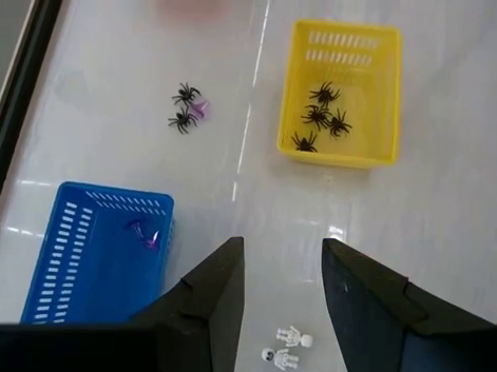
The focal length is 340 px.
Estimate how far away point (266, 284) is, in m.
0.35
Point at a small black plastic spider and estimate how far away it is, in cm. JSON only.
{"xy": [183, 120], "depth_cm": 39.5}
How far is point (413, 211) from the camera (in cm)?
36.2
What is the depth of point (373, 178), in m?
0.37
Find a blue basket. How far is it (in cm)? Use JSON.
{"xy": [98, 273], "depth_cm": 35.7}
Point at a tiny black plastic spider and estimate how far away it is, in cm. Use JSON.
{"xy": [300, 142], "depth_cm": 38.1}
